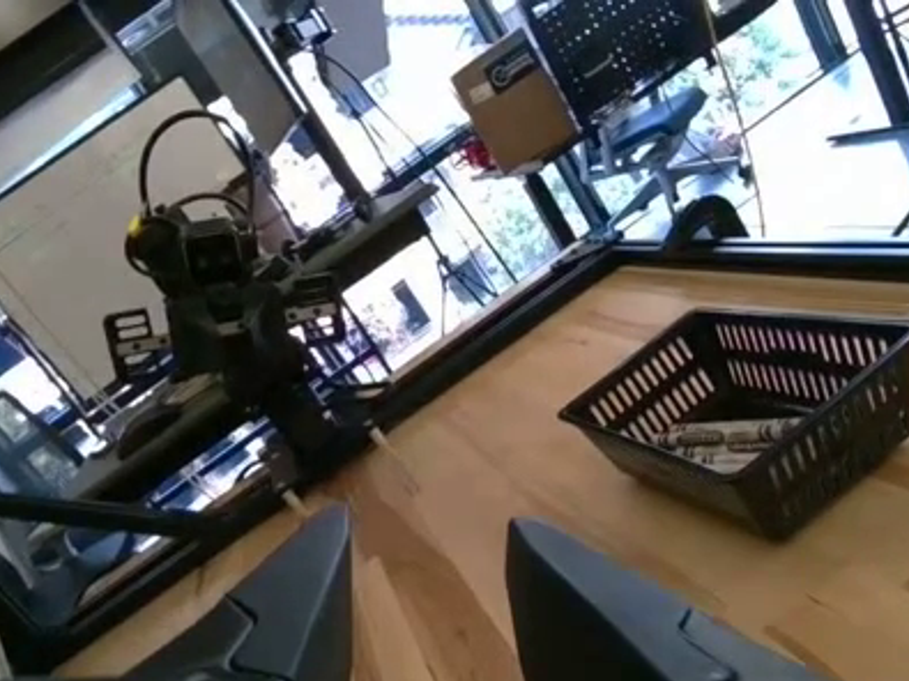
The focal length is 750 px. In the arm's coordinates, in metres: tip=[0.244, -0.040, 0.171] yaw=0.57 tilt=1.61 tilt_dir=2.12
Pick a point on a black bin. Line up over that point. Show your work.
Black bin: pixel (739, 364)
Where the gripper would land: below the picture
Gap right in the picture ≈ 0.137 m
Gap up in the picture ≈ 0.322 m
Picture right, in the arm's axes = (cos(yaw), sin(yaw)) = (cos(0.57), sin(0.57)) = (0.842, 0.540)
Picture up, in the arm's axes = (-sin(yaw), cos(yaw)) = (-0.540, 0.842)
Move = gap right × picture right + gap up × picture up = 0.137 × (0.842, 0.540) + 0.322 × (-0.540, 0.842) = (-0.059, 0.345) m
New position = tip + move = (0.244, -0.040) + (-0.059, 0.345) = (0.185, 0.305) m
Distance to move = √((-0.059)² + 0.345²) = 0.350 m
Already lined up (within 0.02 m)? 0.350 ≥ 0.02, so no
